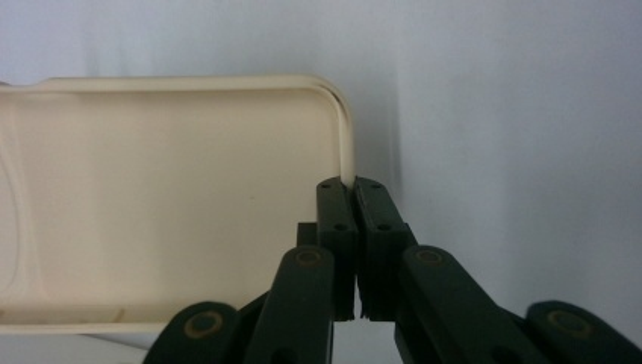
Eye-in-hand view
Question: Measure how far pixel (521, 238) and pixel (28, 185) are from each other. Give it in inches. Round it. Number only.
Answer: 7

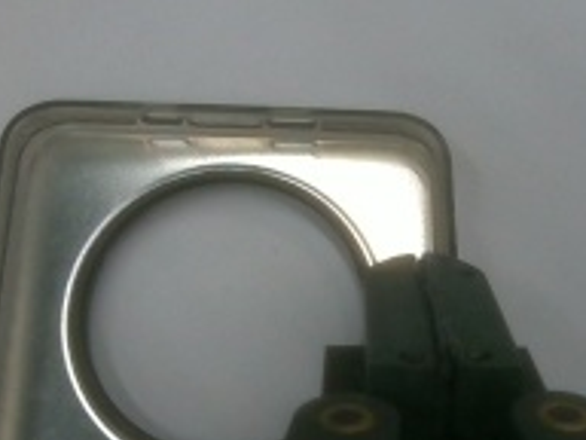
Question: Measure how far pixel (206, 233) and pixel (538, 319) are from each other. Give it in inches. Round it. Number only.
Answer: 3

